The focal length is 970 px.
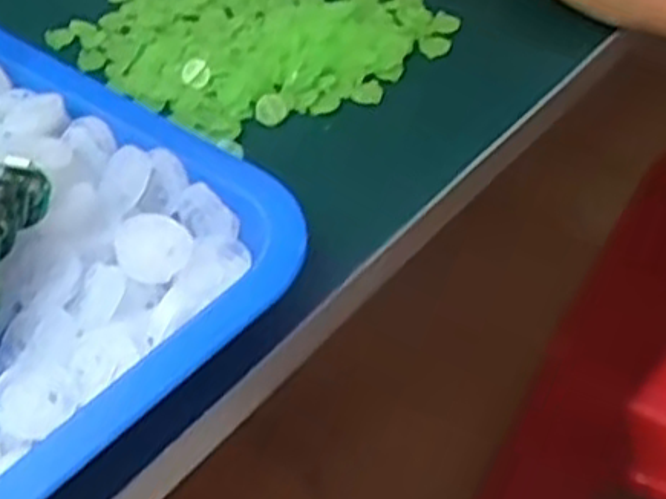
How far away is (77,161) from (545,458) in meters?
0.455

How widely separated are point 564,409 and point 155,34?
1.262 feet

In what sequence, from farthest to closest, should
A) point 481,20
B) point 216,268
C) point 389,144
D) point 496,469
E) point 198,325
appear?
point 496,469 > point 481,20 > point 389,144 > point 216,268 > point 198,325

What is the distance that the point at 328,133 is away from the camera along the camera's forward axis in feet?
1.397

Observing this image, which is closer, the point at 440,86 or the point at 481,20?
the point at 440,86

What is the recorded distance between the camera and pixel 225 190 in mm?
350

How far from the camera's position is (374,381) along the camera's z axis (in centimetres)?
115.9

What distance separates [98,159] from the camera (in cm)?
37.1

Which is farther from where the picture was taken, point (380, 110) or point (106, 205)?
point (380, 110)

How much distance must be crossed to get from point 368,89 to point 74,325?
0.182 metres

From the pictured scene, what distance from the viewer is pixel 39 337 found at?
323mm

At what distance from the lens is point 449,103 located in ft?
1.496

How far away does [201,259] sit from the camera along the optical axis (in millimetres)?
339

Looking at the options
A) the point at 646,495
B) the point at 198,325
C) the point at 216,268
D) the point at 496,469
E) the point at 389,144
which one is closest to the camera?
the point at 198,325

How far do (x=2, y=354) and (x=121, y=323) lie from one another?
0.141 ft

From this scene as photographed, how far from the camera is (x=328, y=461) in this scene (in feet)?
3.865

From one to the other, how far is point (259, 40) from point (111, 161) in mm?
122

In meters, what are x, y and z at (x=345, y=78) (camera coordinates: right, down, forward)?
(0.005, -0.077, 0.439)

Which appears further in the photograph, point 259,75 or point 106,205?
point 259,75

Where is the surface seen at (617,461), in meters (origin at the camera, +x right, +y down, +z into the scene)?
(0.186, 0.139, 0.664)

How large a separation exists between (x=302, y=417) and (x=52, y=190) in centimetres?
84.3

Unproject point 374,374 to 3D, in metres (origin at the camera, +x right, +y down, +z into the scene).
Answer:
(0.048, 0.146, 1.157)

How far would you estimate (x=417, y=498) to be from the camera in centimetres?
119.0
